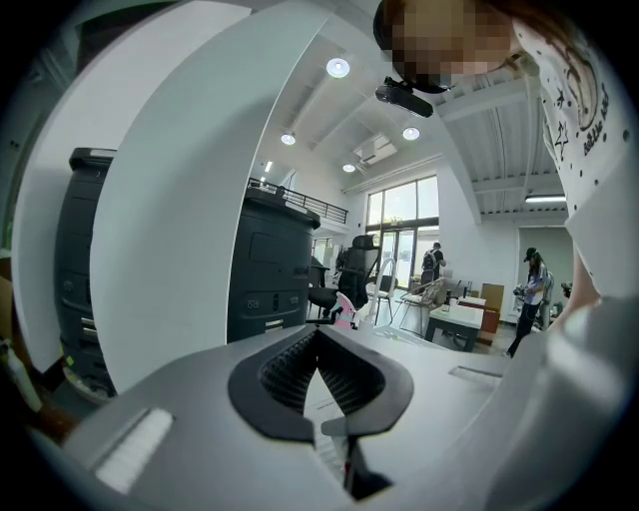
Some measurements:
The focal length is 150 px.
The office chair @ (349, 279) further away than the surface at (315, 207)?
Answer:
No
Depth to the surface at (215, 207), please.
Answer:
0.16 m
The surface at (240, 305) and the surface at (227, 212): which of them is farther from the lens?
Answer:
The surface at (240, 305)
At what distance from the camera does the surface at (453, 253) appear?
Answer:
3.44 m
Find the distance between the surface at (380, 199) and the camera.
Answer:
6.16 m
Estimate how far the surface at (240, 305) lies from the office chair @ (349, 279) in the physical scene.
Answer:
1.05 m
